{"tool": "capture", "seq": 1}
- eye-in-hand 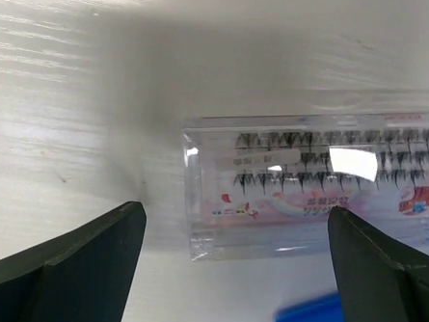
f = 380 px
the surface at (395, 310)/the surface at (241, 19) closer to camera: the surface at (395, 310)
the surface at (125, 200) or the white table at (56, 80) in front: the white table at (56, 80)
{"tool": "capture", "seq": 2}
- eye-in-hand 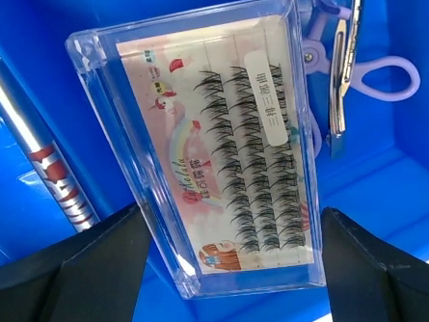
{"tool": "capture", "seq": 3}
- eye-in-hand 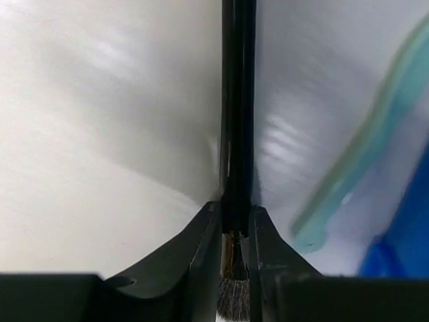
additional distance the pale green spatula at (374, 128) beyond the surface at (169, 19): 24 mm
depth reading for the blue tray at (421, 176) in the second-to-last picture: 220 mm
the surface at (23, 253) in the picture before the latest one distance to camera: 216 mm
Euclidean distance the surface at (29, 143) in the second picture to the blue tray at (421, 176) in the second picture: 213 mm
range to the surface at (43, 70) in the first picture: 127 mm
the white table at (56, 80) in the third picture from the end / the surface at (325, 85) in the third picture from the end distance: 91 mm
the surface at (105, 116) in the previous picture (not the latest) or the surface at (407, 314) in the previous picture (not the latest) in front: the surface at (407, 314) in the previous picture (not the latest)
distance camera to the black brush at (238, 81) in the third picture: 112 mm
